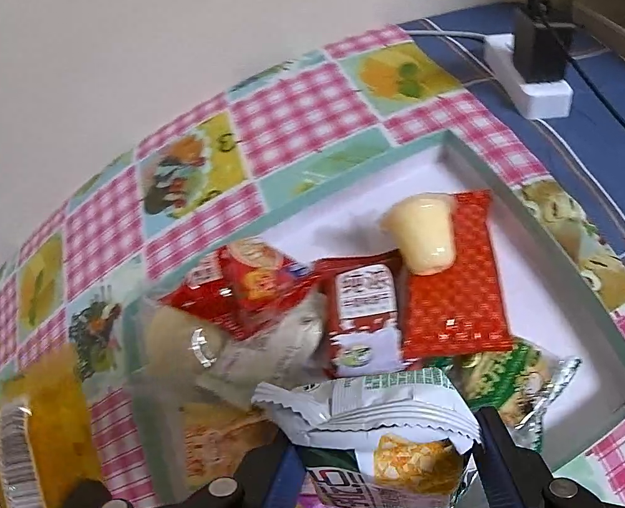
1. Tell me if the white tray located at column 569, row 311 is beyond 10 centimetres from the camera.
Yes.
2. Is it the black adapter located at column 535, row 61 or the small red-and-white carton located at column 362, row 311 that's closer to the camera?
The nearer one is the small red-and-white carton.
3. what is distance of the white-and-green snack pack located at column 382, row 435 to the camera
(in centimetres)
About 8.7 centimetres from the camera.
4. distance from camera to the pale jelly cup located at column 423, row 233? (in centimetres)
20.5 centimetres or so.
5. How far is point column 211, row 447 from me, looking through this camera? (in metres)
It's 0.182 metres away.
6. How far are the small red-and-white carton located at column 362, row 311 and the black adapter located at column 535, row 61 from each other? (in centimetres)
Around 24.9 centimetres.
